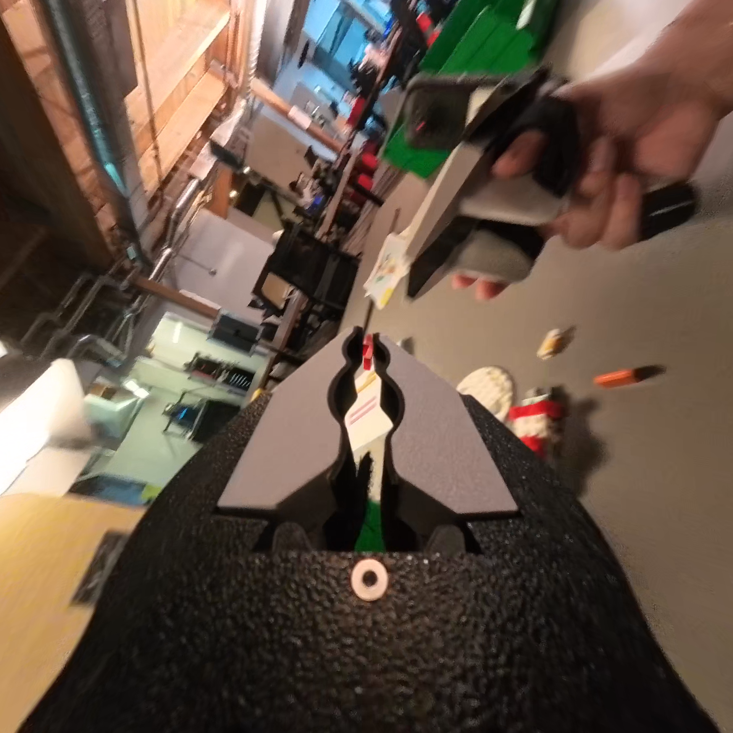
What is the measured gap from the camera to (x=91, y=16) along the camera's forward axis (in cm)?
204.0

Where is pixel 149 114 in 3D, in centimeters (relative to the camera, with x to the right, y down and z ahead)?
(-267.7, -311.6, 380.0)

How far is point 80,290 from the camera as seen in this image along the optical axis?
13.752 feet

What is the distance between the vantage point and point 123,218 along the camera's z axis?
3782mm

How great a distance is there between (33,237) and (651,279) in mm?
4857

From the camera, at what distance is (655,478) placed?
15.1cm

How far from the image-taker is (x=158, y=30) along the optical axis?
3985mm

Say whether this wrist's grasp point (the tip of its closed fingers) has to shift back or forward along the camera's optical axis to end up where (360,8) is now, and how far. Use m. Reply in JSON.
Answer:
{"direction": "forward", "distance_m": 4.538}

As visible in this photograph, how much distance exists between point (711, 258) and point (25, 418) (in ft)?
2.33

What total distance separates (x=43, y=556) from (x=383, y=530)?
1.252 ft

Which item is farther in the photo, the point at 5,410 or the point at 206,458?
the point at 5,410

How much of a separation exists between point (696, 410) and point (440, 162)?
61.0 cm

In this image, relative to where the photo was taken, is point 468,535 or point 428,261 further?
point 428,261

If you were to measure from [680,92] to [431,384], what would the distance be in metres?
0.22

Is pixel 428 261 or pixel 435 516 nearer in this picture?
pixel 435 516

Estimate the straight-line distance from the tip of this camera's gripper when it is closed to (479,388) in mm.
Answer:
156

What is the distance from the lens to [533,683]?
0.131 ft

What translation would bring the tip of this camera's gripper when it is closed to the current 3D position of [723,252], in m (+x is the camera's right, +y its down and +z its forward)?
(0.188, -0.045, 0.010)

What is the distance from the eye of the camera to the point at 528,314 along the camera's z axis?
0.852ft

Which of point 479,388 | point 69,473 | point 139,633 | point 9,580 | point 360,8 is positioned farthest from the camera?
point 360,8

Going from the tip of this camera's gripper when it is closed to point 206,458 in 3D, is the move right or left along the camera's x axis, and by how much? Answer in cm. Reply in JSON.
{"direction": "left", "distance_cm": 3.9}

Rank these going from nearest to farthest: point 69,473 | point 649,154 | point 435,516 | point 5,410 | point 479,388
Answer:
point 435,516, point 649,154, point 479,388, point 5,410, point 69,473

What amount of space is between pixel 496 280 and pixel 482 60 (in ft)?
1.44

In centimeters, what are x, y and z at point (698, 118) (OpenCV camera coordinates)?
(17.3, -12.9, 16.1)

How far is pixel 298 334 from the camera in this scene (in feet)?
8.56

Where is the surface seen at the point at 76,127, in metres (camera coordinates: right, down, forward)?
(-2.785, -2.300, 2.958)

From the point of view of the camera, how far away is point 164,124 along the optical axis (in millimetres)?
4767
